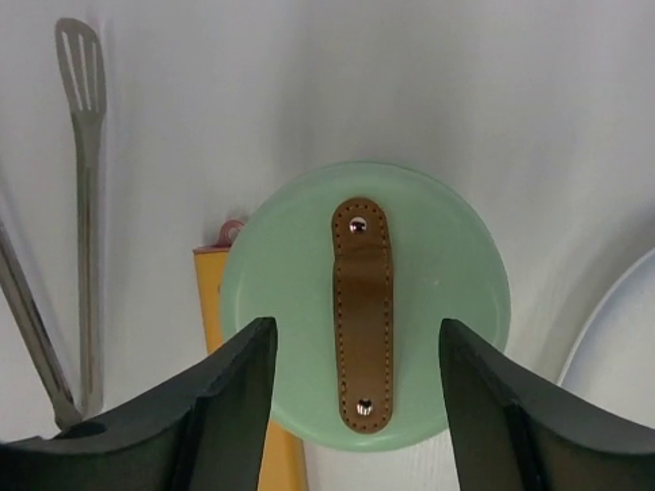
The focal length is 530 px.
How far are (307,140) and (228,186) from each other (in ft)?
0.20

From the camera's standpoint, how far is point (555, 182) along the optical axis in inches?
12.64

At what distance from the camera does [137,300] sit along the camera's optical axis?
37.2cm

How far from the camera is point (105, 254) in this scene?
0.37 m

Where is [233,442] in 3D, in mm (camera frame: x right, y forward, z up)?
(-18, 102, -38)

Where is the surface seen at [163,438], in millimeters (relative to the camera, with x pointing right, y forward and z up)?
(-22, 71, -26)

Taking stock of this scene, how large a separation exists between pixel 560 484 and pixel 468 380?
0.05m

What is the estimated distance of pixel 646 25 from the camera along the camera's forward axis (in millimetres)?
303

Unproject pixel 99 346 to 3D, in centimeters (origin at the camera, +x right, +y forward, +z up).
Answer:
(-16.0, 38.1, -7.1)

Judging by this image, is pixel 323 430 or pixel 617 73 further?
pixel 617 73

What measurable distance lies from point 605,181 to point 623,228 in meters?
0.03

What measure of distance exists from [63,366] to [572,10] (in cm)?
41.1

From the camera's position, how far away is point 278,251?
0.607 ft

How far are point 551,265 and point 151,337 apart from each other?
0.893ft

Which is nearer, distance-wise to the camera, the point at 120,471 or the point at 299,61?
the point at 120,471

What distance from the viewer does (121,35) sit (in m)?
0.35

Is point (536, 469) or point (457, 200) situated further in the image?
point (457, 200)

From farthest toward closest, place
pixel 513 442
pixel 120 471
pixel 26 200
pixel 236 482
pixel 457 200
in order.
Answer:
pixel 26 200 → pixel 457 200 → pixel 236 482 → pixel 513 442 → pixel 120 471

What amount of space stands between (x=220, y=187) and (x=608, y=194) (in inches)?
9.68

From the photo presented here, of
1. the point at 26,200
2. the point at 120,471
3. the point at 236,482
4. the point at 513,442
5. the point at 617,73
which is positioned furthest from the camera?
the point at 26,200

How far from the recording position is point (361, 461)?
0.36 meters

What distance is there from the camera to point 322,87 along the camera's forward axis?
0.34 meters

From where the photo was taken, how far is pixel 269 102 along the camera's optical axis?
34.3cm
